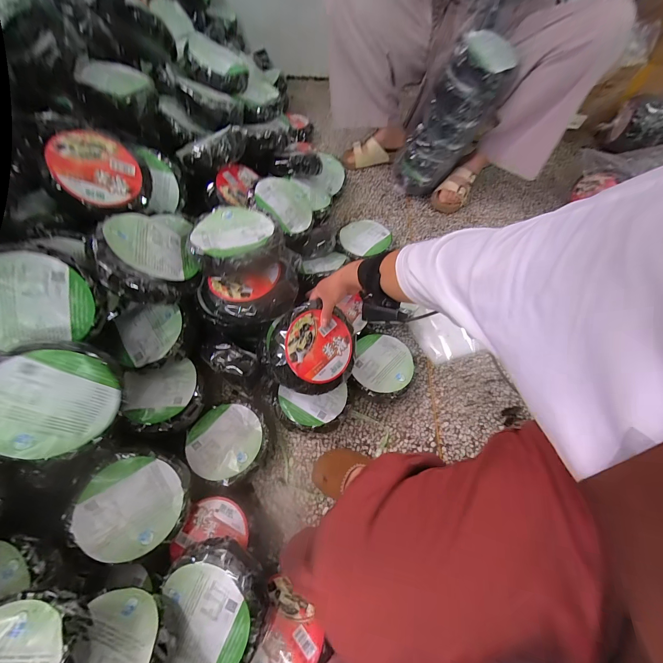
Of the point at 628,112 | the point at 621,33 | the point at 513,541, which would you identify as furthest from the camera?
the point at 628,112

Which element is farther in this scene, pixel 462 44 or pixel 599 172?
pixel 599 172

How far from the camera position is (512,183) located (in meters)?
1.126

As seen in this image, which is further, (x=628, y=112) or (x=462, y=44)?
(x=628, y=112)

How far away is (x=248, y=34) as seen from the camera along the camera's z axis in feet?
5.273

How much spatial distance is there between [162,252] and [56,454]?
1.172ft

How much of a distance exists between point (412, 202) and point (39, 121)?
100.9 cm

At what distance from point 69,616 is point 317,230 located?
0.844 meters

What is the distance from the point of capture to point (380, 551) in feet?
0.709

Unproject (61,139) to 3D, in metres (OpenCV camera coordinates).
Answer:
(-0.491, -0.348, 0.546)

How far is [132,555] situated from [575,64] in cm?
131.1

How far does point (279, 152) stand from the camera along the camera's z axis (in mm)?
897

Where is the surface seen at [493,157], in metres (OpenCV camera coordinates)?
(0.490, -0.524, 0.905)

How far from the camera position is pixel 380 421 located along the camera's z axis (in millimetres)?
708

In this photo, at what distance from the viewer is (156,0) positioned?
996 mm

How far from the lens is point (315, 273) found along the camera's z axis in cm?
80.4

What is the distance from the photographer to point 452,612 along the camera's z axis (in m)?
0.194

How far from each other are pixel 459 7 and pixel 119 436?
4.187 ft

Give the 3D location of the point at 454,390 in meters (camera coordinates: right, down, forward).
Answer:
(0.310, 0.149, 0.756)

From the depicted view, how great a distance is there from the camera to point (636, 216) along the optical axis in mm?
167

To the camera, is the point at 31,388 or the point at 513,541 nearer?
the point at 513,541

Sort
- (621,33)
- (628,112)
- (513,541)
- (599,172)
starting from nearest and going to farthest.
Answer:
(513,541) < (621,33) < (599,172) < (628,112)

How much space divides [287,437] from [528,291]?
595mm
